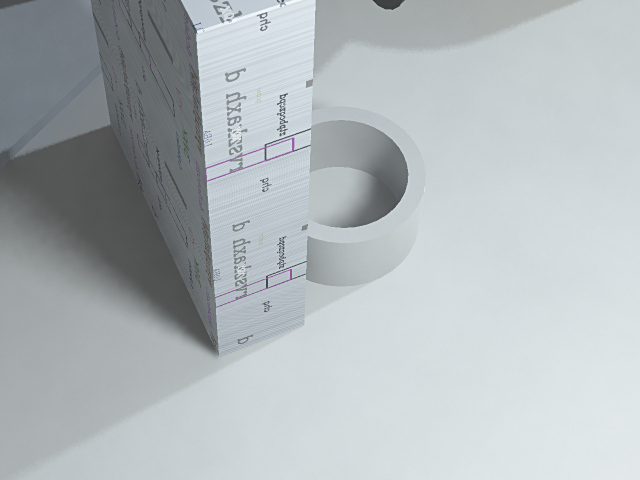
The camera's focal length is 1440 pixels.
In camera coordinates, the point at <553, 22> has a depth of 95.9 cm.
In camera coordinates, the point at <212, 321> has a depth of 79.5 cm.
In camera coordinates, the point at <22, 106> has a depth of 89.8 cm.
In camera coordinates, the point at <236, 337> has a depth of 80.6 cm.
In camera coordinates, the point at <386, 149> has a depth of 85.7 cm.
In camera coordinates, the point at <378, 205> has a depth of 87.7 cm.
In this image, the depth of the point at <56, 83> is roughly 90.8 cm.
